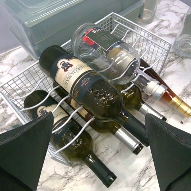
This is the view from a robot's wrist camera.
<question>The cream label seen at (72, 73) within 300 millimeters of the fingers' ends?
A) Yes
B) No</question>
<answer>A</answer>
